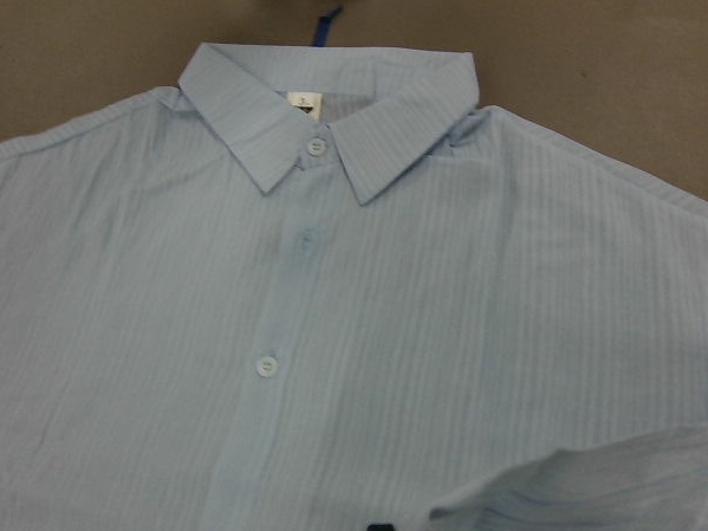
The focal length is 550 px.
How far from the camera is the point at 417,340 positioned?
317 mm

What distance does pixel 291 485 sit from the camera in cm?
29.9

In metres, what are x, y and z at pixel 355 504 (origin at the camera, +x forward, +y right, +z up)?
(0.291, 0.001, -0.127)

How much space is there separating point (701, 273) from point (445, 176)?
154 millimetres

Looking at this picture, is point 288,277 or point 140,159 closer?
point 288,277

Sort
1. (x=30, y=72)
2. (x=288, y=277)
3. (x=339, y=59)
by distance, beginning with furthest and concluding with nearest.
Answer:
(x=30, y=72)
(x=339, y=59)
(x=288, y=277)

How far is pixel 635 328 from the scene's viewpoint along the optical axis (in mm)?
300

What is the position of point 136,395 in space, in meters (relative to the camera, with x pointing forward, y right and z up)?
(0.330, -0.132, -0.079)

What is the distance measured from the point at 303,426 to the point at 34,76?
0.358m

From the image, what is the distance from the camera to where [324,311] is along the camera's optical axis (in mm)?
331

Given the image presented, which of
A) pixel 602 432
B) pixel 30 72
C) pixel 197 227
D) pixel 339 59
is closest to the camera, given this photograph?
pixel 602 432

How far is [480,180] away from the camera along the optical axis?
13.52 inches

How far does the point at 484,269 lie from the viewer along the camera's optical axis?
12.80 inches

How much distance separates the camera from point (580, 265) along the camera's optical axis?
317mm

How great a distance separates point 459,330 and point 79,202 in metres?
0.278

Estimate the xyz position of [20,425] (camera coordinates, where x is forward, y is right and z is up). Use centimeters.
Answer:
(33.6, -20.6, -9.9)

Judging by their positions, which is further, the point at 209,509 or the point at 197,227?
the point at 197,227

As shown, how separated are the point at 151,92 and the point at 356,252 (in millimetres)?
207

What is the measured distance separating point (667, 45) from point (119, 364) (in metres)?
0.407

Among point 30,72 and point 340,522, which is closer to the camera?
point 340,522

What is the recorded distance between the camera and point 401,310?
325mm

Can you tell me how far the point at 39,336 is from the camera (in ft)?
1.163

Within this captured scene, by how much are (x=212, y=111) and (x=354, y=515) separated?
28.1cm
